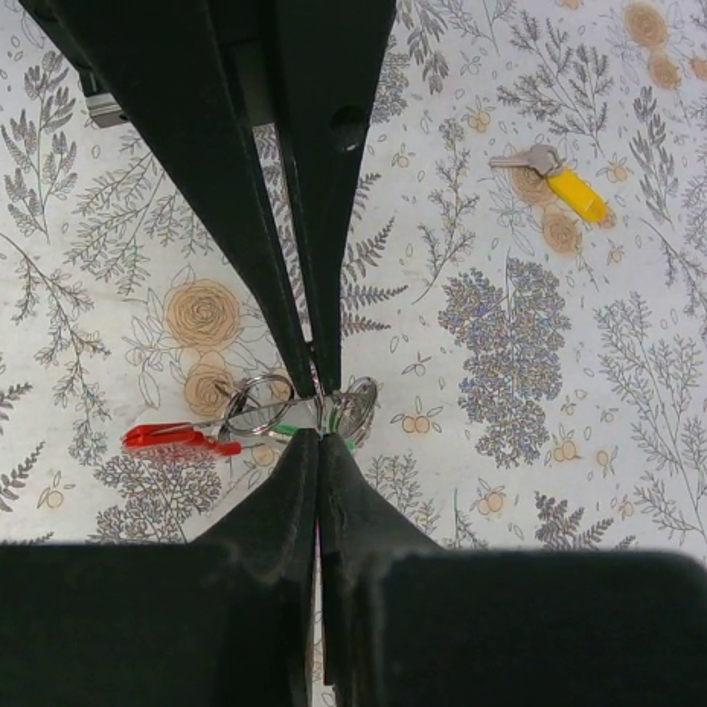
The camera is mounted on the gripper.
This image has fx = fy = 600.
1. Hit the yellow-capped metal key at (541, 159) sideways toward the nearest side edge of the frame. Which way is that, right or left?
Right.
2. To get the yellow-capped metal key at (541, 159) more centred, should the arm rotate the camera a bit left?
No.
3. Sorting detections by x ascending, would the yellow key at (566, 183) come before or after an object sitting exactly at the image centre?
After.
